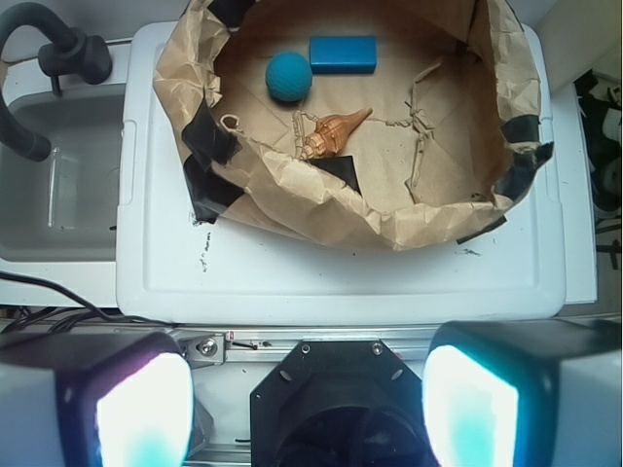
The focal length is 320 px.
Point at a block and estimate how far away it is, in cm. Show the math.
Pixel: (343, 53)
Edges: (310, 55), (377, 55)
Apparent span = 377 - 310 = 67 px
True span ≈ 6.8 cm
Distance = focal length × true span / apparent span = 320 × 6.8 / 67 = 32.5 cm
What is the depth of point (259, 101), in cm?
32.4
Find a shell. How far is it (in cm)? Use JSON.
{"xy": [333, 132], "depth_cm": 30.2}
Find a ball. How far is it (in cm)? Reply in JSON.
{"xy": [289, 77], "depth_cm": 29.9}
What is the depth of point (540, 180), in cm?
31.9
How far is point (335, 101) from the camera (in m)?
0.321
